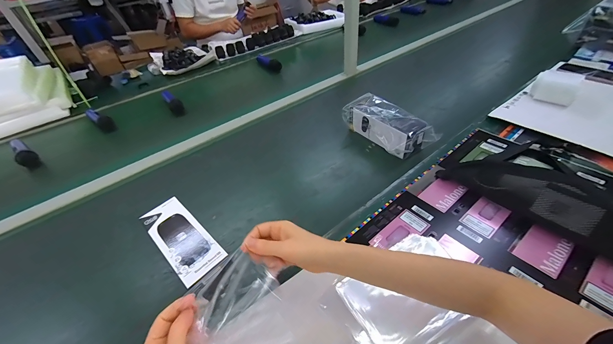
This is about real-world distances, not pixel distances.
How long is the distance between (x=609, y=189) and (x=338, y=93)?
83.2 cm

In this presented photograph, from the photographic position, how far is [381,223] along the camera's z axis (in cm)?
50.9

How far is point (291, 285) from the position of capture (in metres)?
0.422

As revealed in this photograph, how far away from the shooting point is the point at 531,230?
0.461m

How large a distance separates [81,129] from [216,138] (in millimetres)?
564

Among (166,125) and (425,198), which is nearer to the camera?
(425,198)

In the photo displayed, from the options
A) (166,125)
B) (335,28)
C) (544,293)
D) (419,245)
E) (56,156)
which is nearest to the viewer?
(544,293)

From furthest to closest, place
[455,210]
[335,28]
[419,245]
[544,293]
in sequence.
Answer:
[335,28] > [455,210] > [419,245] > [544,293]

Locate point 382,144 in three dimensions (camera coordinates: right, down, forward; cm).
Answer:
(20.1, -7.2, 68.3)

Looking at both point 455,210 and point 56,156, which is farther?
point 56,156

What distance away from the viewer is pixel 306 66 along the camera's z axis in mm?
1569

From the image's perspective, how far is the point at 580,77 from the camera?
741mm

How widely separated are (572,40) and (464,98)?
0.425m

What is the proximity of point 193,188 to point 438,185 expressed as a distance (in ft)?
2.280

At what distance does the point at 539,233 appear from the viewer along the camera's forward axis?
1.497ft

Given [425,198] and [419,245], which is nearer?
[419,245]

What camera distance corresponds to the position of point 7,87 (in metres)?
1.015

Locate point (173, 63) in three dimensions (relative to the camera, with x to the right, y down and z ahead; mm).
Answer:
(-651, -534, 1261)

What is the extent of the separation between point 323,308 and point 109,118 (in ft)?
3.200

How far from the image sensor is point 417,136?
2.101ft

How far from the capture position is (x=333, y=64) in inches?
62.23

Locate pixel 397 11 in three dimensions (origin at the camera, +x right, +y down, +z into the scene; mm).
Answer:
(646, -1138, 1822)

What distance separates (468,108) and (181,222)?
1139 mm
